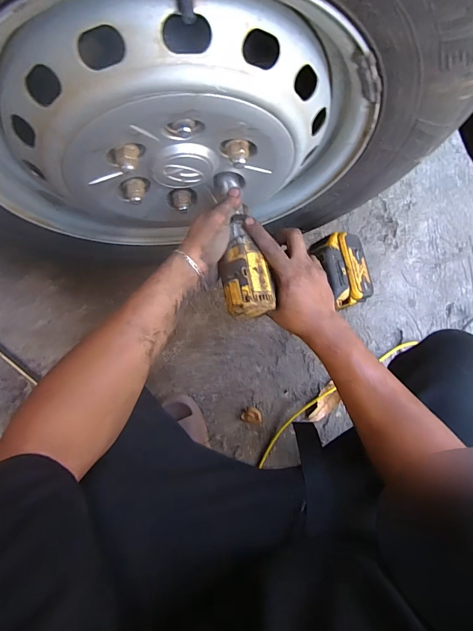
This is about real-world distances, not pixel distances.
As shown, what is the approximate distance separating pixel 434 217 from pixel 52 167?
766mm

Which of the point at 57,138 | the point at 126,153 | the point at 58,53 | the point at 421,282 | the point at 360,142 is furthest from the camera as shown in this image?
the point at 421,282

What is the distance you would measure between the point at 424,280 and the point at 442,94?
521 mm

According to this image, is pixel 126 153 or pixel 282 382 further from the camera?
pixel 282 382

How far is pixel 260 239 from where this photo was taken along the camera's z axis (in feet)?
1.356

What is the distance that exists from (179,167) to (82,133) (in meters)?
0.112

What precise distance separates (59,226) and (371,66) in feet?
1.415

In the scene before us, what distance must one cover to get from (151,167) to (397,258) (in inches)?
23.83

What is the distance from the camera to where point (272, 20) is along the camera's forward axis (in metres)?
0.275

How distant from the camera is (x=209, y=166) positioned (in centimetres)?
41.4

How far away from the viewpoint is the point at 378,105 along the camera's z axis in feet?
1.149

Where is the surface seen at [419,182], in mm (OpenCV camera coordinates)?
(415, -301, 795)

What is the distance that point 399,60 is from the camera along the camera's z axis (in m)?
0.290

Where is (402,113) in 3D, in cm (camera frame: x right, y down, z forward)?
(16.8, -20.5, 35.5)

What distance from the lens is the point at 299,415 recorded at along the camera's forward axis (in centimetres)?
76.9

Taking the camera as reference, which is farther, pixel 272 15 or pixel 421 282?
pixel 421 282

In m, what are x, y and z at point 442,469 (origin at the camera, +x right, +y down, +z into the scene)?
(0.199, 0.148, 0.338)

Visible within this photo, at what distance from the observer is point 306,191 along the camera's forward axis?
0.535 m

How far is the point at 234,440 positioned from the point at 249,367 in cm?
16.1

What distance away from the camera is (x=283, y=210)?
574 millimetres

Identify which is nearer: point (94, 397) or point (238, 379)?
point (94, 397)

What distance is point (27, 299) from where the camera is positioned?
0.847 m

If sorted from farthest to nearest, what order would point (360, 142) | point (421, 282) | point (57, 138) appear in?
point (421, 282) → point (360, 142) → point (57, 138)
